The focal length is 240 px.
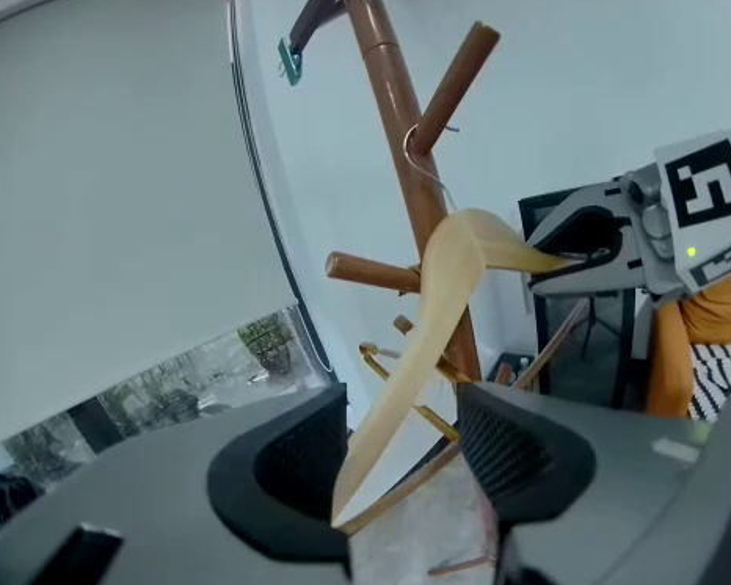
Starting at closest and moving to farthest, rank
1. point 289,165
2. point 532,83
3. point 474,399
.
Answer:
point 474,399 → point 289,165 → point 532,83

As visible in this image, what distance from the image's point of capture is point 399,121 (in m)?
0.152

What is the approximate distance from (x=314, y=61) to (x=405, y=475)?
166.9cm

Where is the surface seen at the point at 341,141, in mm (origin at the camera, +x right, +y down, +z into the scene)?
(-91, -490, 688)

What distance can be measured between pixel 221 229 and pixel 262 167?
0.262 meters

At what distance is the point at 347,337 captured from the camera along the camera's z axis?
2.596ft

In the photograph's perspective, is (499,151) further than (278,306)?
Yes

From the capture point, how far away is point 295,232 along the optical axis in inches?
27.98

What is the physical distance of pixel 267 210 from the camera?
810 millimetres

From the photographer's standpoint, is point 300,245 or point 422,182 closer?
point 422,182

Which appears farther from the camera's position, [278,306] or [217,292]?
[278,306]

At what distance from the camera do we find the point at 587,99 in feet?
1.802

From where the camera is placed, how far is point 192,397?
2.745 feet

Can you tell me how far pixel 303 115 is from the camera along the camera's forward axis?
0.614m

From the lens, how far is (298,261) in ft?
2.578

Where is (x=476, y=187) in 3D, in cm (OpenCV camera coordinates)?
(58.0, -55.7, 108.9)

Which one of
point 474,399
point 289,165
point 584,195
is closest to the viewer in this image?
point 474,399

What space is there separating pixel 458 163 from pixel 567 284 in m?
1.114

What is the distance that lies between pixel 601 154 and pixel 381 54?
3.882 ft

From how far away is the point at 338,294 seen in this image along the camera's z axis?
71.8cm

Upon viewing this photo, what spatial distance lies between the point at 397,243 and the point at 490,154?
31.75 inches

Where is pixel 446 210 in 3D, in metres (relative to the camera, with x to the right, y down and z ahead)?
(0.065, -0.066, 0.176)

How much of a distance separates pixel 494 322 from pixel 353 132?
1219 mm
